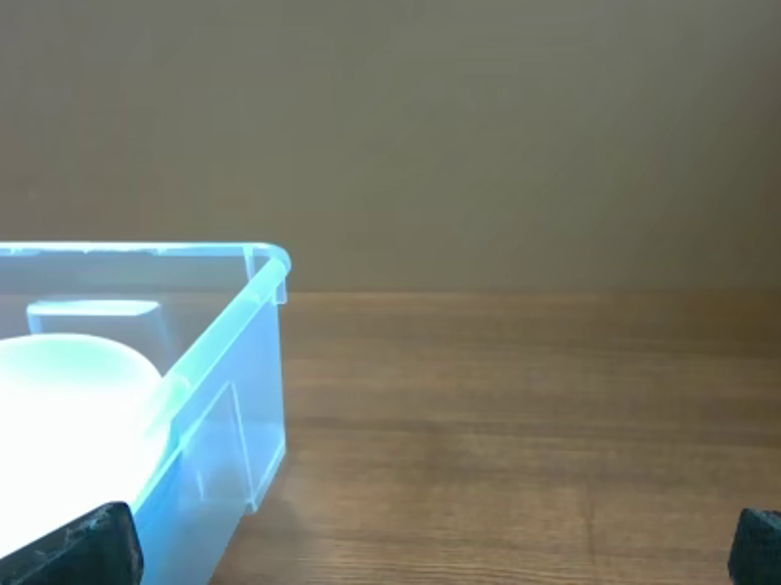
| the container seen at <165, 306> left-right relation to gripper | left |
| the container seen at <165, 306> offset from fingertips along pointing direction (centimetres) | 28.8 |
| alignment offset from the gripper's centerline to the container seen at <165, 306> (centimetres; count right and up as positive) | [-18.5, -9.3] |
